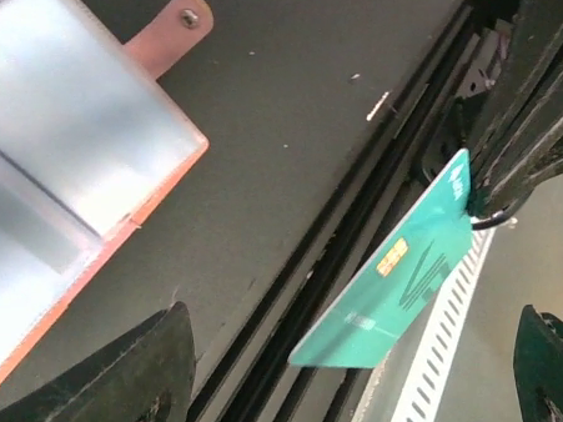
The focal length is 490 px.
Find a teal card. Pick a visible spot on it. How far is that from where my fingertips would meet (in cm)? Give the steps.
Where the fingertips would meet: pixel (355, 336), depth ≈ 9.6 cm
Teal card: pixel (396, 282), depth ≈ 11.9 cm
Forward = object depth - fingertip depth = 11.9 - 9.6 = 2.3 cm
Right of the fingertips ≈ 1.0 cm
Down from the fingertips ≈ -0.5 cm
Distance = √(forward² + right² + down²) = √(2.3² + 1.0² + (-0.5)²) = 2.6 cm
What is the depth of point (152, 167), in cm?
22.0
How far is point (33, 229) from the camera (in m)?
0.18
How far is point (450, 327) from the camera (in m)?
0.38
